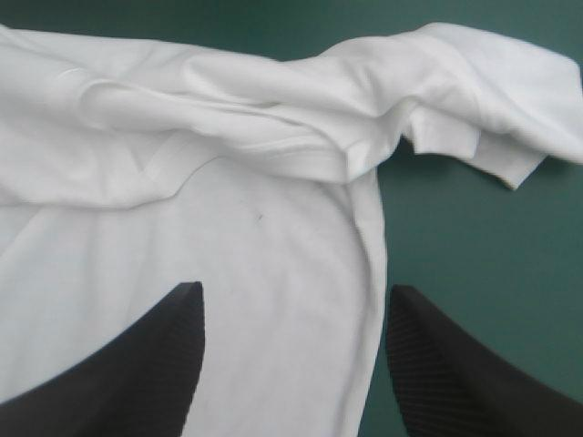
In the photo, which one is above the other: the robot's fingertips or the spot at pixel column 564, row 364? The robot's fingertips
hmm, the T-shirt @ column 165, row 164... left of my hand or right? Left
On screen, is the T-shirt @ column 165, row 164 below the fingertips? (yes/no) No
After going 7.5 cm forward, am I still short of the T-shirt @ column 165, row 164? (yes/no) Yes
